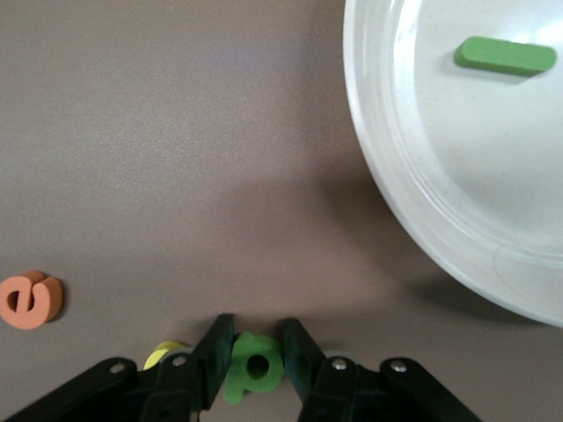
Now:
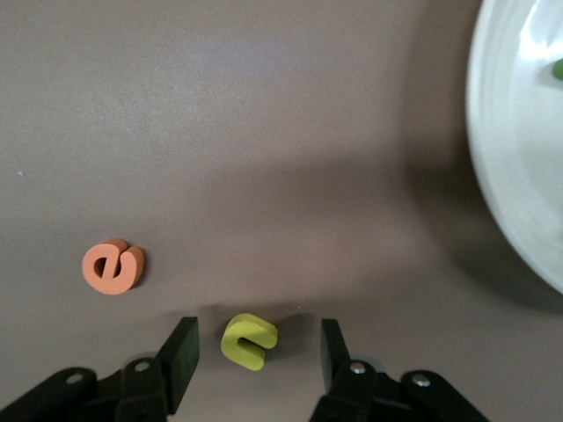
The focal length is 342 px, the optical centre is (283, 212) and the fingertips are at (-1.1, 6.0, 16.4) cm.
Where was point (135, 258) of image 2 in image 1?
[48, 289]
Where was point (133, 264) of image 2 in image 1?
[46, 296]
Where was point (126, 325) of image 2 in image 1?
[49, 361]
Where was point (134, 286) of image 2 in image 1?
[52, 318]
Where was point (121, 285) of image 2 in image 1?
[36, 318]
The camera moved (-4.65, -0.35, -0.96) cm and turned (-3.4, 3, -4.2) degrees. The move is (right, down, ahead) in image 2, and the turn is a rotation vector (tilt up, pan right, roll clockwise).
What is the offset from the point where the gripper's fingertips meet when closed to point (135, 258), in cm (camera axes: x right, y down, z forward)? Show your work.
In image 1: (48, 289)
Lens distortion: small
Corrected for the turn = (48, 289) rotated by (3.4, -3, 4.2) degrees = (19, 252)
Parallax in x = 19 - 135 = -116 px
Pixels from centre = 19 - 283 = -264 px
Depth = (focal length * move right - pixels from centre * move ahead) / parallax = (342 * (-4.65) - (-264) * (-0.96)) / (-116) = (-1590.3 - 253.44) / (-116) = -1843.74 / (-116) = 15.9 cm
Right of the camera = (x - centre x) * depth / focal length = (135 - 283) * 15.9 / 342 = -6.9 cm
Down from the camera = (y - centre y) * depth / focal length = (258 - 212) * 15.9 / 342 = 2.1 cm
Offset = (right, down, depth) - fingertips = (-6.9, 2.1, 15.9) - (-1.1, 6.0, 16.4) = (-5.8, -3.9, -0.5) cm
Between the fingers? no
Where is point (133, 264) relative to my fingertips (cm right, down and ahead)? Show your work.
In image 1: (46, 296)
Lens distortion: small
Corrected for the turn = (46, 296) rotated by (3.4, -3, 4.2) degrees = (16, 259)
Parallax in x = 16 - 133 = -117 px
Pixels from centre = 16 - 283 = -267 px
Depth = (focal length * move right - pixels from centre * move ahead) / parallax = (342 * (-4.65) - (-267) * (-0.96)) / (-117) = (-1590.3 - 256.32) / (-117) = -1846.62 / (-117) = 15.8 cm
Right of the camera = (x - centre x) * depth / focal length = (133 - 283) * 15.8 / 342 = -6.9 cm
Down from the camera = (y - centre y) * depth / focal length = (264 - 212) * 15.8 / 342 = 2.4 cm
Offset = (right, down, depth) - fingertips = (-6.9, 2.4, 15.8) - (-1.1, 6.0, 16.4) = (-5.8, -3.6, -0.6) cm
Between the fingers? no
